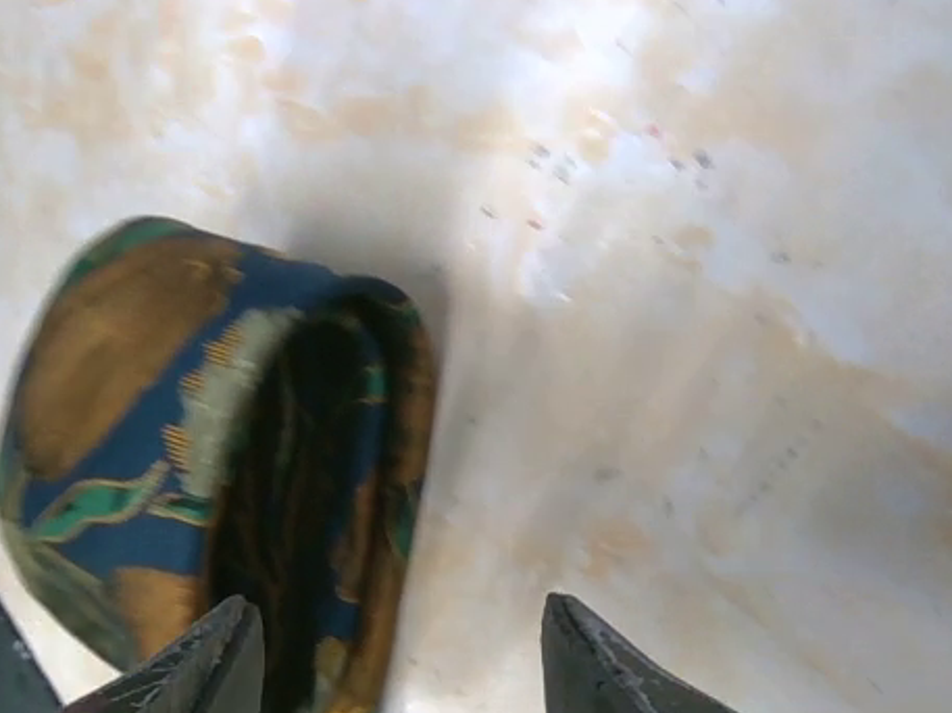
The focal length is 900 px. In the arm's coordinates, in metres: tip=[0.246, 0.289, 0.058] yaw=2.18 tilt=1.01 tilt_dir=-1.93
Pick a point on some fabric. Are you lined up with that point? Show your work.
Fabric: pixel (226, 386)
Spot straight below the gripper: (559, 576)
Error right in the picture ≈ -0.033 m
Error up in the picture ≈ 0.038 m
Picture right, in the arm's axes = (cos(yaw), sin(yaw)) = (cos(2.18), sin(2.18)) = (-0.572, 0.820)
Picture up, in the arm's axes = (-sin(yaw), cos(yaw)) = (-0.820, -0.572)
Move = error right × picture right + error up × picture up = -0.033 × (-0.572, 0.820) + 0.038 × (-0.820, -0.572) = (-0.012, -0.049) m
Target = tip + move = (0.246, 0.289) + (-0.012, -0.049) = (0.234, 0.240) m
Length of the move = √((-0.012)² + (-0.049)²) = 0.050 m
Lined up (within 0.02 m)? 0.050 ≥ 0.02, so no
